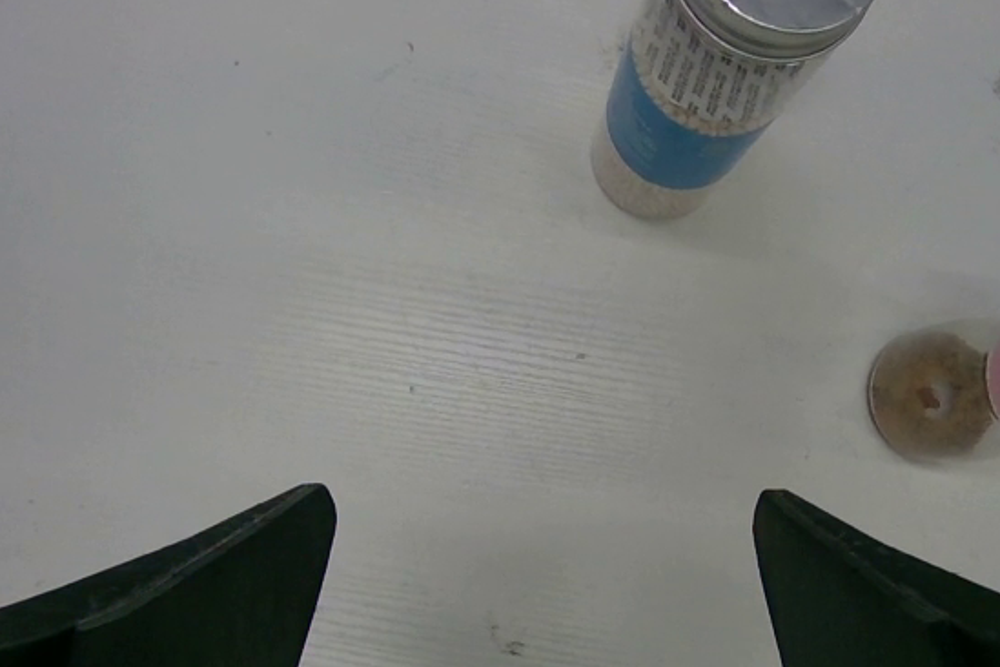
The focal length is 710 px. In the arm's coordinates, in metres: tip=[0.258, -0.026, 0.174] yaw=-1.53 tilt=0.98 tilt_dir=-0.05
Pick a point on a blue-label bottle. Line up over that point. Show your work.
Blue-label bottle: pixel (724, 81)
Spot straight below the gripper: (508, 493)
Error right in the picture ≈ 0.054 m
Error up in the picture ≈ 0.120 m
Picture right, in the arm's axes = (cos(yaw), sin(yaw)) = (cos(-1.53), sin(-1.53)) = (0.041, -0.999)
Picture up, in the arm's axes = (-sin(yaw), cos(yaw)) = (0.999, 0.041)
Move = error right × picture right + error up × picture up = 0.054 × (0.041, -0.999) + 0.120 × (0.999, 0.041) = (0.122, -0.049) m
New position = tip + move = (0.258, -0.026) + (0.122, -0.049) = (0.380, -0.075) m
Length of the move = √(0.122² + (-0.049)²) = 0.131 m
Already lined up (within 0.02 m)? 0.131 ≥ 0.02, so no
